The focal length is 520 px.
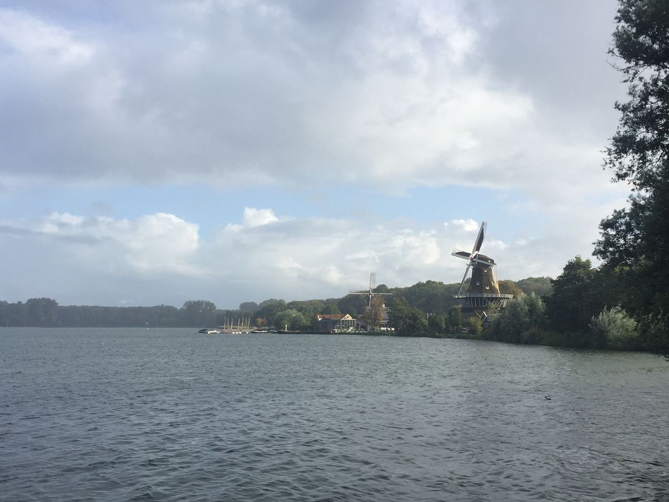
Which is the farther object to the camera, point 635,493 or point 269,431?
point 269,431

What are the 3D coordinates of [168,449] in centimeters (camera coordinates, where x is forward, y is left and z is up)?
(2145, 678, -812)

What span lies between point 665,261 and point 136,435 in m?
23.0

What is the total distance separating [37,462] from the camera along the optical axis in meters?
19.7

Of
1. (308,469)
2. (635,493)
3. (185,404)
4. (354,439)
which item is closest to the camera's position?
(635,493)

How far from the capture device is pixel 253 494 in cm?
1616

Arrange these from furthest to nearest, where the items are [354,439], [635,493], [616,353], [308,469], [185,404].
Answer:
[616,353], [185,404], [354,439], [308,469], [635,493]

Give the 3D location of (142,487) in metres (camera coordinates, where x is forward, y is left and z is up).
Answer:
(16.78, 6.14, -7.57)

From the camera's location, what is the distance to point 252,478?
58.4ft

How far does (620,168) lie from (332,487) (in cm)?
1683

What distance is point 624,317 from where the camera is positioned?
23.9 metres

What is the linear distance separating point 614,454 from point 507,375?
27.3 m

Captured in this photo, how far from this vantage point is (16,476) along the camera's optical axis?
58.7ft

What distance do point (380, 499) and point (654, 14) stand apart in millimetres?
18836

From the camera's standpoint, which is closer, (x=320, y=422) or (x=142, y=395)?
(x=320, y=422)

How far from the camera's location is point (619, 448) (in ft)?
68.1

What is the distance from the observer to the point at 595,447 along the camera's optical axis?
2089cm

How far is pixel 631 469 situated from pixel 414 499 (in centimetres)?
824

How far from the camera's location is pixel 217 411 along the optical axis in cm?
3006

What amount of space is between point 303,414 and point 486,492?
14593mm

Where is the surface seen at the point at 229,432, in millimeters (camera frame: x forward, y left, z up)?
(24500, 4911, -8477)

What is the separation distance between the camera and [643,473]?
1750 cm
